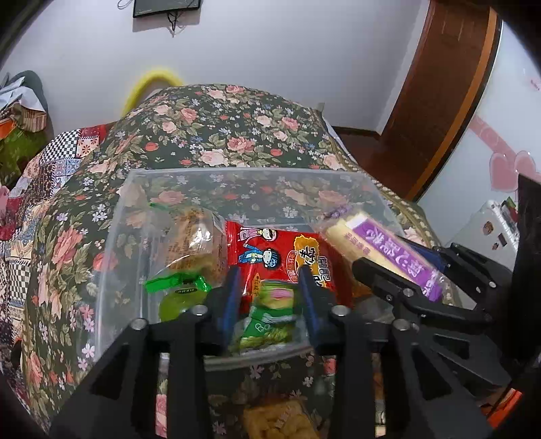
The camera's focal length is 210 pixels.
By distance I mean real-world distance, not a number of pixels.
measured distance the spot at pixel (279, 113) to the spot at pixel (426, 213): 1.15 m.
the spot at pixel (393, 164) or the spot at pixel (117, 159) farther away: The spot at pixel (393, 164).
the spot at pixel (183, 158)/the spot at pixel (426, 213) farther from lens: The spot at pixel (426, 213).
the spot at pixel (365, 261) camera depth: 0.13 m.
